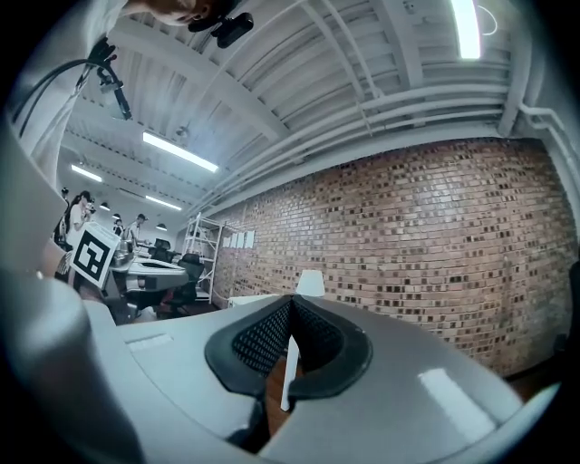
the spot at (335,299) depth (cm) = 119.1
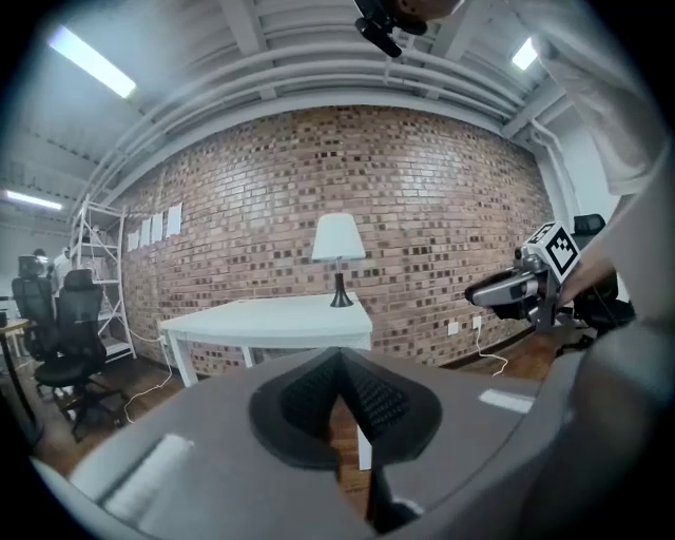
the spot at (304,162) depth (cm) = 104.4
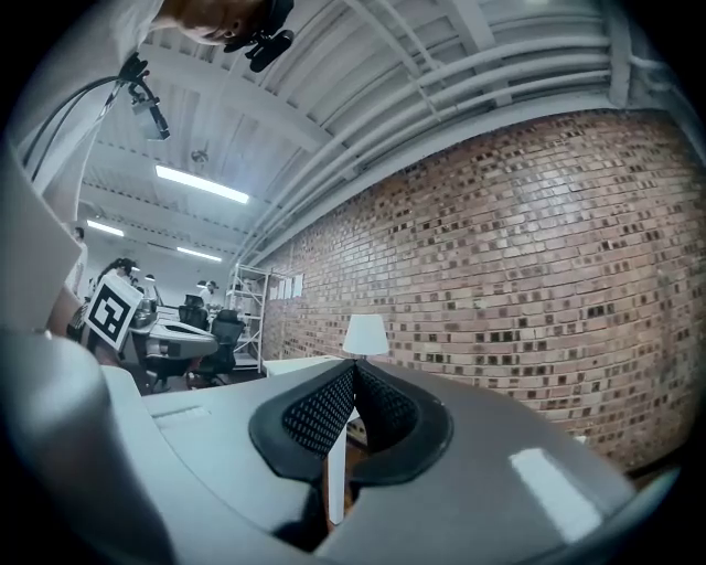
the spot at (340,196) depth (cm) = 190.9
